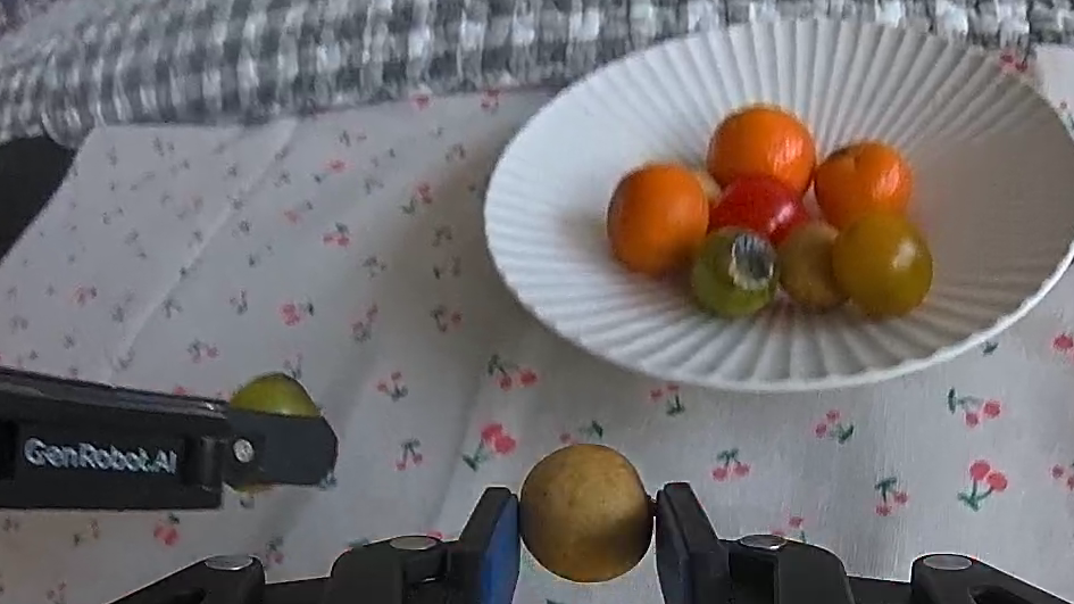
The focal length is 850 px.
Which side of the frame, right or left, holds the green fruit at (x=738, y=267)?
Right.
Making a collage where they overlap and the real depth order is kept, which of the green fruit at (x=738, y=267) or the brownish-yellow round fruit at (x=587, y=509) goes behind?
The green fruit.
If an object sitting exactly at the photo's centre swapped places with the green fruit at (x=738, y=267), which way would the green fruit at (x=738, y=267) move, left or right?
Left.
Were both items moved onto the same ray from the camera without changing their distances, which would be the occluder, the brownish-yellow round fruit at (x=587, y=509) or the green fruit at (x=738, y=267)?
The brownish-yellow round fruit.
